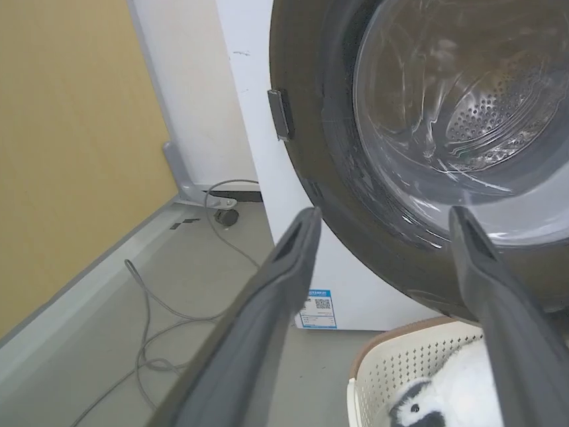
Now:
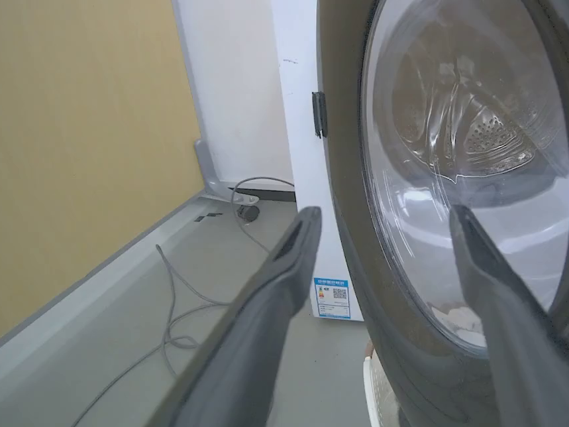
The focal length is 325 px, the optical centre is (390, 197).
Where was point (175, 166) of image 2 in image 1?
[143, 173]
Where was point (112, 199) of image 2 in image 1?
[74, 213]
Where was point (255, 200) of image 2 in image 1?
[233, 203]
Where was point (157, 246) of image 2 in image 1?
[126, 261]
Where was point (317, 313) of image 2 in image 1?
[301, 324]
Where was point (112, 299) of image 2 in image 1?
[83, 320]
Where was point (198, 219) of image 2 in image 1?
[174, 226]
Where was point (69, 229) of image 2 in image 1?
[27, 250]
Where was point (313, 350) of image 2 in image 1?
[298, 364]
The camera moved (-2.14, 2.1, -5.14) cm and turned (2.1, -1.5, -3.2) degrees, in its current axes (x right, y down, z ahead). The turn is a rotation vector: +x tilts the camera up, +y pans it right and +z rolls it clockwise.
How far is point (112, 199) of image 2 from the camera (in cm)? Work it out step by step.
Same point in image 1: (74, 213)
Lens distortion: too large to triangulate
Estimated depth ≈ 80.7 cm
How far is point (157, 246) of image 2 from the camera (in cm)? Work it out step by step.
Same point in image 1: (126, 261)
Lens distortion: too large to triangulate
Estimated depth ≈ 95.1 cm
